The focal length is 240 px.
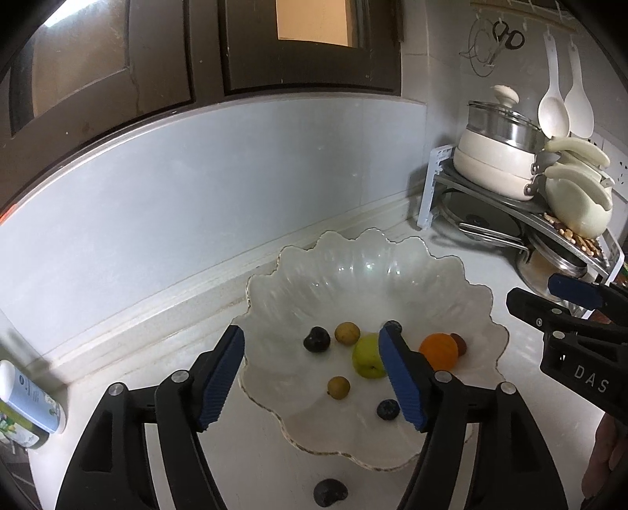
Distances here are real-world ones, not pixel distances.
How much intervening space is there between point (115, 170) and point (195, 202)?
10.1 centimetres

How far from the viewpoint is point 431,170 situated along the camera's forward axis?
1.157 ft

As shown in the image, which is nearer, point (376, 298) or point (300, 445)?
point (300, 445)

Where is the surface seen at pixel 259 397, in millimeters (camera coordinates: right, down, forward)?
(-41, 104, 166)

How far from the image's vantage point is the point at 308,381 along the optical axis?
0.226m

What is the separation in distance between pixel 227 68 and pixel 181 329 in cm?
35.4

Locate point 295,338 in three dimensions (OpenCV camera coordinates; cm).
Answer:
(-1.8, 8.4, 26.6)

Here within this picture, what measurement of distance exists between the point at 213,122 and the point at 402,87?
1.338ft

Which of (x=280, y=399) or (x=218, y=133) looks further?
(x=218, y=133)

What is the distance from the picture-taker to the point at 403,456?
0.126 metres

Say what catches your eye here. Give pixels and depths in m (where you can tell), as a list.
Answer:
- round orange fruit (438, 352): 0.211 m
- dark plum (316, 339): 0.246 m
- blueberry (388, 409): 0.188 m
- green round fruit (367, 356): 0.208 m
- scalloped translucent white glass bowl (364, 274)

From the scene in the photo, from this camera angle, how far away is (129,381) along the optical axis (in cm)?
22.3

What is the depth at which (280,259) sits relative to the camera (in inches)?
11.39

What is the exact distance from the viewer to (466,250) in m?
0.399

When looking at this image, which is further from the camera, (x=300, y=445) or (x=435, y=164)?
(x=435, y=164)

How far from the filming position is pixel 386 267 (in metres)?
0.317

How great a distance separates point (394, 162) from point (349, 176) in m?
0.113

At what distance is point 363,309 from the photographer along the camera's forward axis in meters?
0.298
